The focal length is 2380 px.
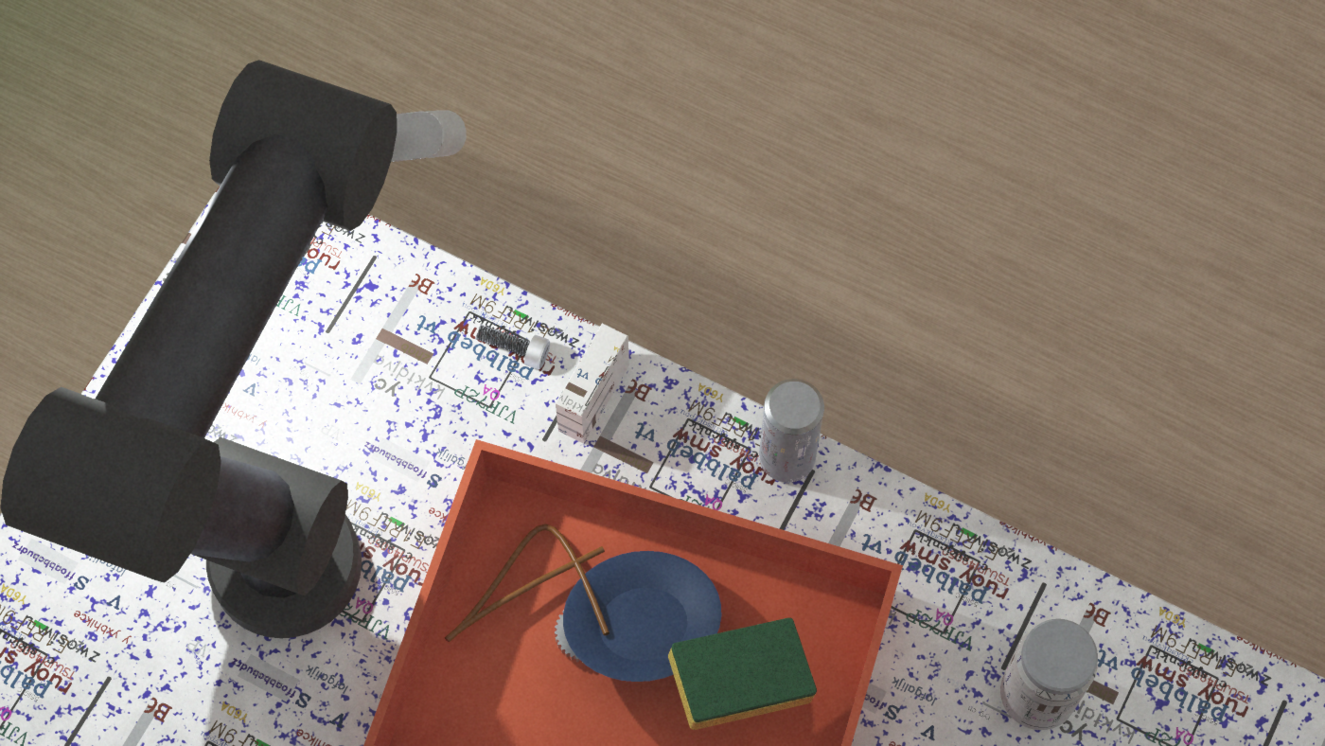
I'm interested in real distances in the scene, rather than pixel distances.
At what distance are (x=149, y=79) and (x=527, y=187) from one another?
1.794ft

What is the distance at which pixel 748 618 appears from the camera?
2.161 m

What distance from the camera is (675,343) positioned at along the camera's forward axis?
3101mm

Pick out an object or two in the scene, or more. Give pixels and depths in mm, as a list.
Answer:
- can (790, 430): 2092 mm

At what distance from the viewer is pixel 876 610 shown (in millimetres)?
2164

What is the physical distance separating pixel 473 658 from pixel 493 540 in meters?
0.113

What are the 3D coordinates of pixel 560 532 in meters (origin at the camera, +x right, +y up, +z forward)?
(-0.094, -0.147, 2.192)

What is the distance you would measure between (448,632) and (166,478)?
0.589 metres

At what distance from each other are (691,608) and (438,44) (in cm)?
135.4

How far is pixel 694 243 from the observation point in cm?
315.5

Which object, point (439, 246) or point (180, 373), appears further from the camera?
point (439, 246)

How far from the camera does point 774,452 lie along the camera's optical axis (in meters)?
2.148

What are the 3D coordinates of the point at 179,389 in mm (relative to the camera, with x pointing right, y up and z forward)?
(-341, -12, 1678)

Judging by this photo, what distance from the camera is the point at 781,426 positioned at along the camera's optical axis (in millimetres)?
2093

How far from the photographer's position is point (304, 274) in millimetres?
2295

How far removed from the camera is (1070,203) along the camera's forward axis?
3.178m

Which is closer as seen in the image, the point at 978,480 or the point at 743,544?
the point at 743,544

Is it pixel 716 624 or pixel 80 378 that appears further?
pixel 80 378
